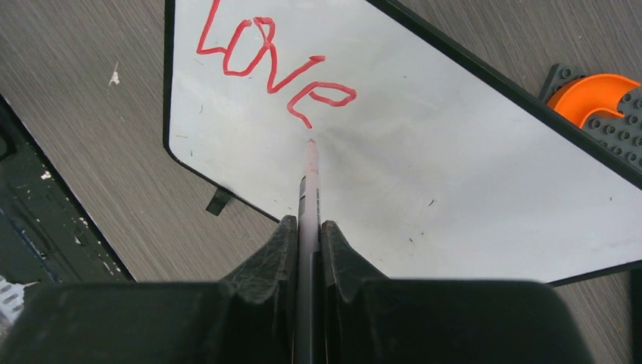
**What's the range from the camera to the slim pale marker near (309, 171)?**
162 mm

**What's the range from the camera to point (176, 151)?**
278 mm

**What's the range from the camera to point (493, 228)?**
208 mm

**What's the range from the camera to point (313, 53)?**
164 mm

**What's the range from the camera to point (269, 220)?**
328 mm

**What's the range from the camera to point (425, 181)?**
196 mm

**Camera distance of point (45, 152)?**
313 mm

